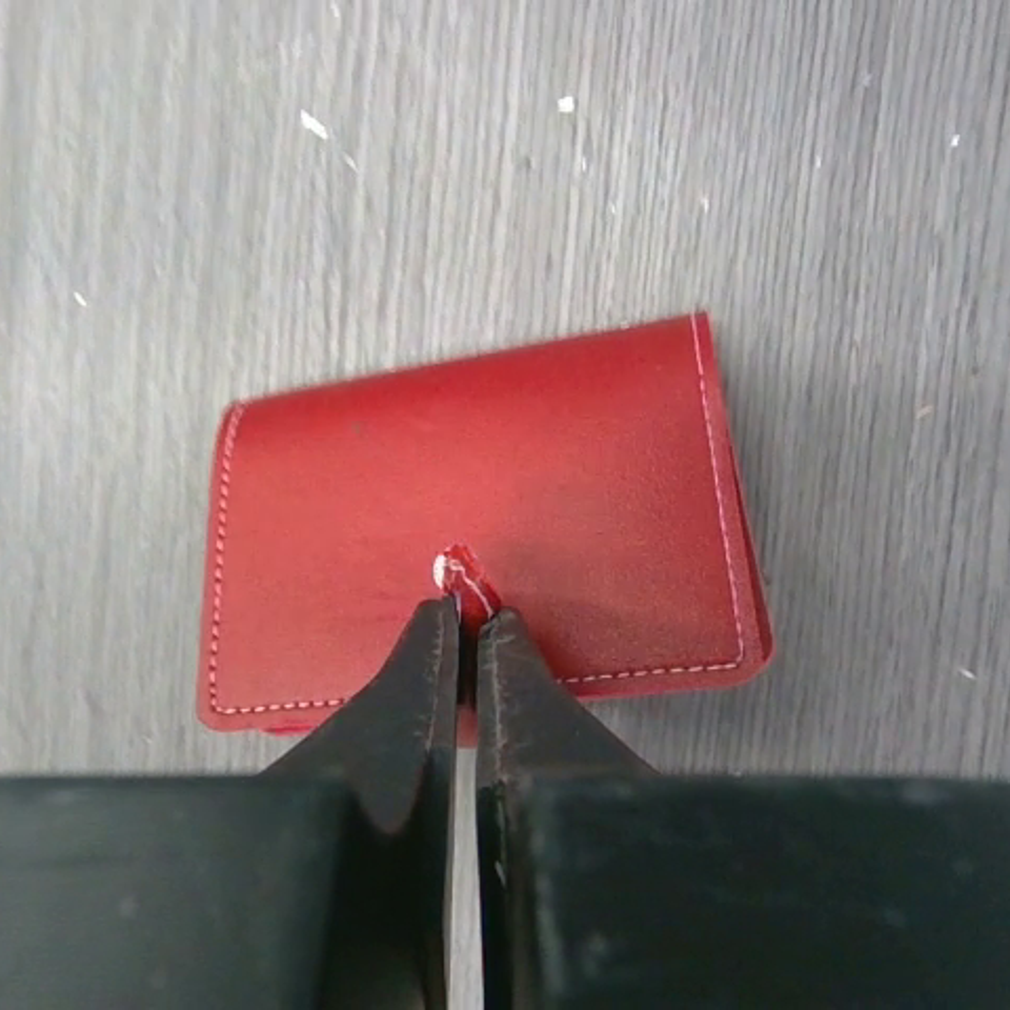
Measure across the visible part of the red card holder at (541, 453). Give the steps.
Actual size ≈ 10.5 cm
Edge pixels: (204, 594), (740, 494)
Size in pixels = √((740 − 204)² + (594 − 494)²) = 545 px
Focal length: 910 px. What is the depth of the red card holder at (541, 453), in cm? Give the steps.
Depth = focal length × actual size ÷ size in pixels = 910 × 10.5 ÷ 545 = 17.5 cm
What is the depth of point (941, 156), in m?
0.179
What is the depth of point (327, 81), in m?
0.205
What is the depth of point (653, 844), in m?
0.033
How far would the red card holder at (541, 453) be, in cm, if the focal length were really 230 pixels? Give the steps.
Depth = focal length × actual size ÷ size in pixels = 230 × 10.5 ÷ 545 = 4.4 cm
